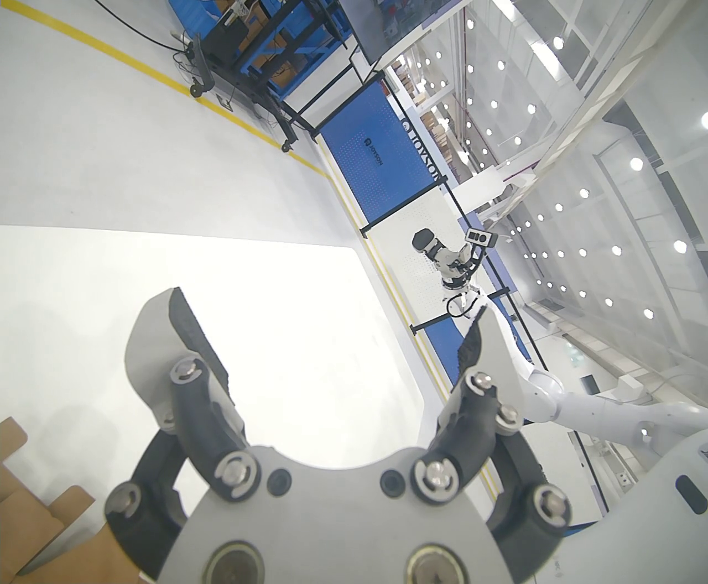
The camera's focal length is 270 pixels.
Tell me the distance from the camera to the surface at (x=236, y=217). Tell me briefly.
Approximately 146.9cm.
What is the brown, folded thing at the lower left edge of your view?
An open cardboard box.
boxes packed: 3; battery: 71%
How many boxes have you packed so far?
3 boxes.
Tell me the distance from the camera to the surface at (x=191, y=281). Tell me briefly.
About 32.7cm from the camera.
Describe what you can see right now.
My open two-fingered gripper is over a white surface, with brown cardboard at the lower left, another robot arm on the right, and a large bright hall with blue panels and ceiling lights beyond.
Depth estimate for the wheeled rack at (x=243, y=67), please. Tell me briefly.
It's 198.1cm away.
